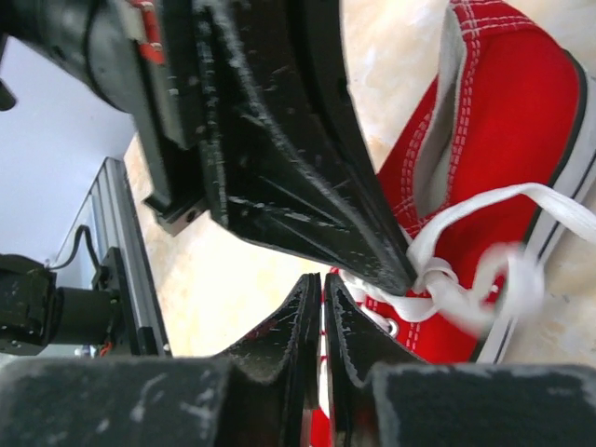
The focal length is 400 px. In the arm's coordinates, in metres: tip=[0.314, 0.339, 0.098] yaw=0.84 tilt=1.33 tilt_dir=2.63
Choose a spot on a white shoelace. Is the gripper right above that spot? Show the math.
White shoelace: pixel (455, 302)
Going straight down, the gripper lands at: (369, 294)
Gap right in the image ≈ 0.036 m
Gap up in the image ≈ -0.007 m
Image right, in the arm's axes = (cos(yaw), sin(yaw)) = (cos(0.84), sin(0.84)) = (0.667, 0.745)
Image up, in the arm's axes = (-sin(yaw), cos(yaw)) = (-0.745, 0.667)
Move = gap right × image right + gap up × image up = 0.036 × (0.667, 0.745) + (-0.007) × (-0.745, 0.667) = (0.029, 0.022) m
Goal = tip + move = (0.314, 0.339) + (0.029, 0.022) = (0.343, 0.361) m
Distance to move = √(0.029² + 0.022²) = 0.036 m
Lined up (within 0.02 m)? 0.036 ≥ 0.02, so no
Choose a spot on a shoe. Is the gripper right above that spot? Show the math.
Shoe: pixel (492, 168)
Going straight down, the gripper lands at: (369, 294)
Gap right in the image ≈ 0.059 m
Gap up in the image ≈ 0.037 m
Image right, in the arm's axes = (cos(yaw), sin(yaw)) = (cos(0.84), sin(0.84)) = (0.667, 0.745)
Image up, in the arm's axes = (-sin(yaw), cos(yaw)) = (-0.745, 0.667)
Move = gap right × image right + gap up × image up = 0.059 × (0.667, 0.745) + 0.037 × (-0.745, 0.667) = (0.012, 0.069) m
Goal = tip + move = (0.314, 0.339) + (0.012, 0.069) = (0.326, 0.408) m
Distance to move = √(0.012² + 0.069²) = 0.070 m
Lined up (within 0.02 m)? 0.070 ≥ 0.02, so no
